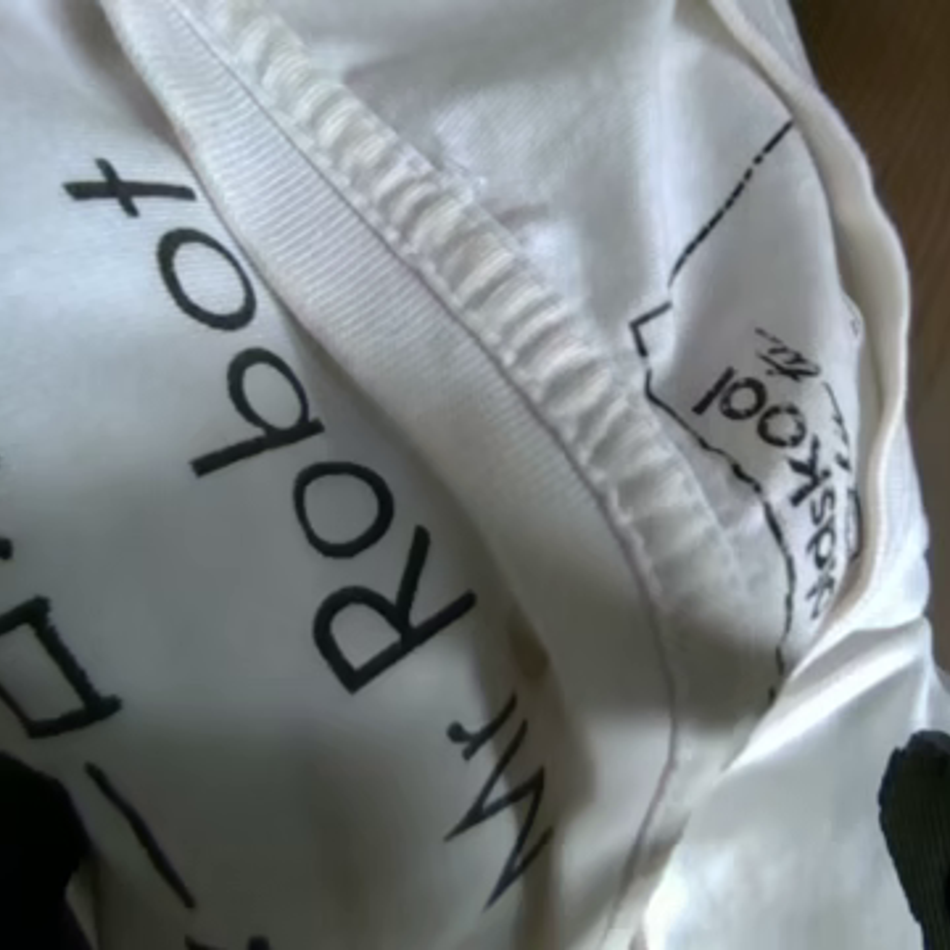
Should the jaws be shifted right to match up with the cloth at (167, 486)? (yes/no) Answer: no
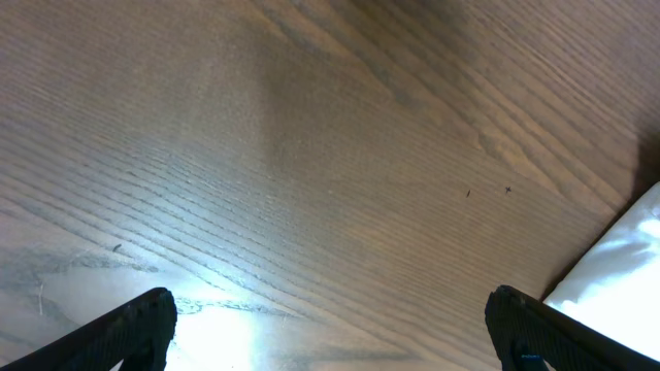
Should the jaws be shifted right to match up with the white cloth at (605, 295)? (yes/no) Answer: yes
